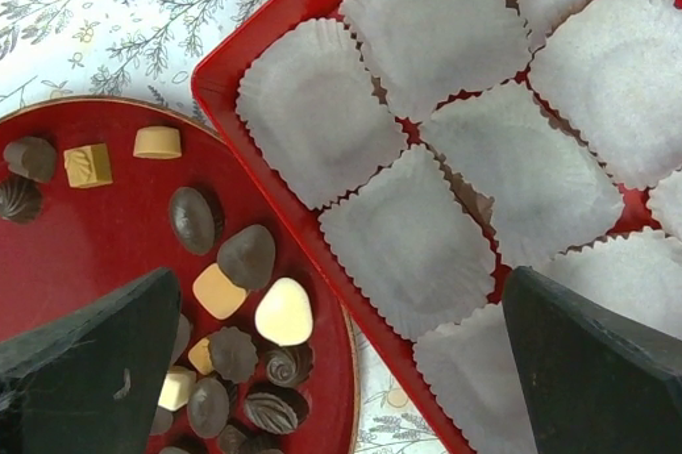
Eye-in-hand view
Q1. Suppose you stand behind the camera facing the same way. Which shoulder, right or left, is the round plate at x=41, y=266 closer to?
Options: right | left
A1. left

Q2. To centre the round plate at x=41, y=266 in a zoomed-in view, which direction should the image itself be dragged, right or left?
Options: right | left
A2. right

